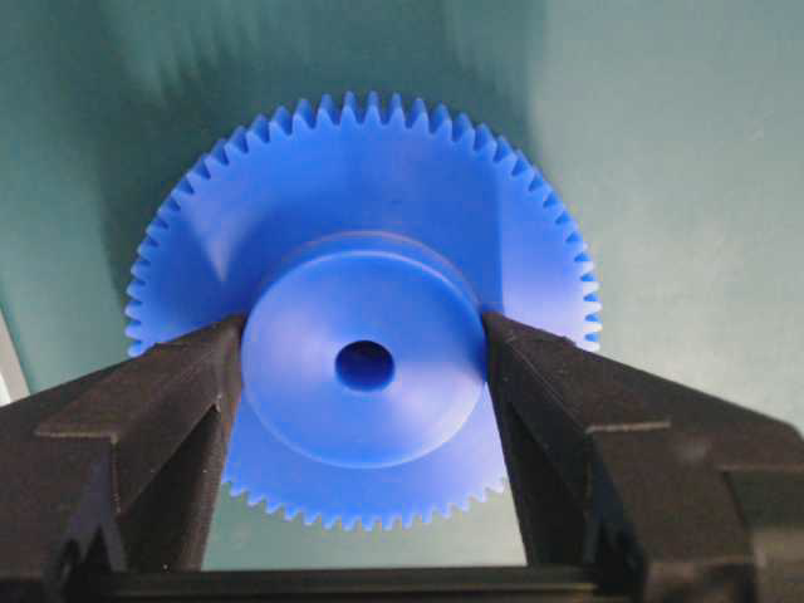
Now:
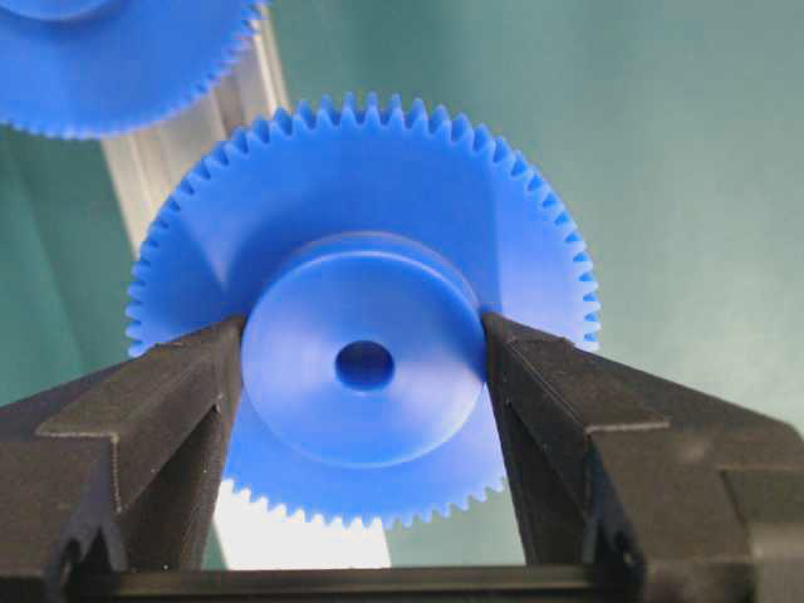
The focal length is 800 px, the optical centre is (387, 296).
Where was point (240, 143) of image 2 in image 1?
moved
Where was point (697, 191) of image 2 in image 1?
[621, 218]
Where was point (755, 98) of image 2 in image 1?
[730, 69]
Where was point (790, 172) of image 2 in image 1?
[774, 195]
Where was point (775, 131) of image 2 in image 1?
[758, 126]
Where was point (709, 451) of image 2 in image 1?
on the gripper
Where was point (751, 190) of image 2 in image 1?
[709, 220]
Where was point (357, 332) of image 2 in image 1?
moved
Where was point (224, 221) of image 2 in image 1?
moved
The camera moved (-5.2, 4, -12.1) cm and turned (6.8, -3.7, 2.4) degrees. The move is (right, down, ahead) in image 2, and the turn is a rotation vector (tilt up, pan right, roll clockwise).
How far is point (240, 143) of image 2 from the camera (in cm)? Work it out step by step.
In image 1: it moved, so can't triangulate
Depth ≈ 15.8 cm
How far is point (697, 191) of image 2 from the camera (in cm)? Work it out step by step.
In image 1: (621, 218)
Lens distortion: small
With the camera's turn undone = (621, 218) rotated by (-6.8, 3.7, -2.4) degrees = (675, 302)
Parallax in y = 302 - 191 = 111 px
Pixels from centre = 302 - 296 = 6 px
Depth = (focal length × move down - pixels from centre × move ahead) / parallax = (800 × 4 - 6 × (-12.1)) / 111 = (3200 - (-72.6)) / 111 = 3272.6 / 111 = 29.5 cm
